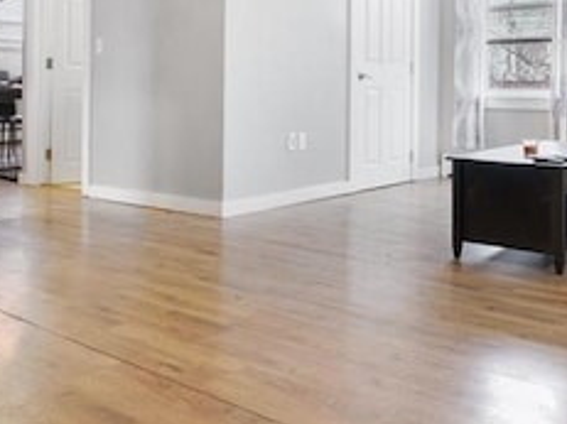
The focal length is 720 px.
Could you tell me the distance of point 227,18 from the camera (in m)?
4.40

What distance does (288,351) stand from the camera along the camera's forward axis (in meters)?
2.32

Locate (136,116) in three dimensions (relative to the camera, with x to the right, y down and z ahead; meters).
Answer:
(-1.01, -0.69, 5.07)

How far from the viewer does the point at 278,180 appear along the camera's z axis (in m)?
4.92

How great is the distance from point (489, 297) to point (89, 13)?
3.75m

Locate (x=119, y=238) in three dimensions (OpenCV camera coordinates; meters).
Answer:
(-0.86, 0.12, 3.98)

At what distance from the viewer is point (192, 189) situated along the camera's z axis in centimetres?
474

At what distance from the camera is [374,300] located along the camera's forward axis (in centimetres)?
282

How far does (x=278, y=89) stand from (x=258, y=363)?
289cm

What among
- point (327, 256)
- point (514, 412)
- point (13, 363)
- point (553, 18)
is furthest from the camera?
point (553, 18)

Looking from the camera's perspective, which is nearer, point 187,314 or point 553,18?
point 187,314

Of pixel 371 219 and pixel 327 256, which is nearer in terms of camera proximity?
pixel 327 256

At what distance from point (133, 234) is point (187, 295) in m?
1.27

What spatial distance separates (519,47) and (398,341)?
4180mm

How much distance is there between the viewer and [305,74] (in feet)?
16.4

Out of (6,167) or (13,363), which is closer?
(13,363)

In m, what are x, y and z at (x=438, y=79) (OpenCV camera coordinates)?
(1.40, -1.20, 6.32)

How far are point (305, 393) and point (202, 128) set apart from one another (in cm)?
286

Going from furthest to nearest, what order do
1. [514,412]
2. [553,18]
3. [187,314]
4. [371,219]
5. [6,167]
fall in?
[6,167]
[553,18]
[371,219]
[187,314]
[514,412]

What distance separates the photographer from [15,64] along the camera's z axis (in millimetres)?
9671

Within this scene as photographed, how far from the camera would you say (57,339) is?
2.46 m

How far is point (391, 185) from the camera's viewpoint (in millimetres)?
5864

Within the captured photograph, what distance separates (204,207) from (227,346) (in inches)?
93.0
